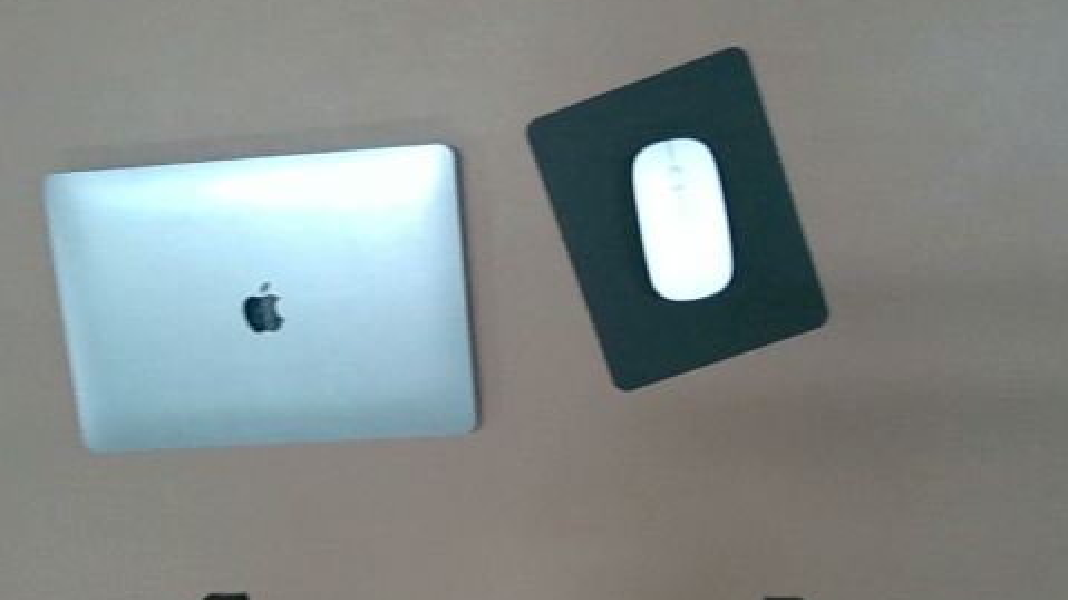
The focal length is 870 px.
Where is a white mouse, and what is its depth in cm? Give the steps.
Location: (678, 199)
Opposite edges: (669, 139), (696, 299)
Size in the image = sqrt((696 - 669)^2 + (299 - 139)^2) = 162 px
True size: about 11.2 cm
Distance = focal length * true size / size in the image = 870 * 11.2 / 162 = 60.1 cm
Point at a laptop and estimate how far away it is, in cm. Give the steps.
Location: (264, 300)
Opposite edges: (63, 318), (465, 287)
Size in the image = sqrt((465 - 63)^2 + (318 - 287)^2) = 403 px
True size: about 30.7 cm
Distance = focal length * true size / size in the image = 870 * 30.7 / 403 = 66.3 cm
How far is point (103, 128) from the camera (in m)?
0.63
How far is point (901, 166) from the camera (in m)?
0.61
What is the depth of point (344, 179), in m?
0.62
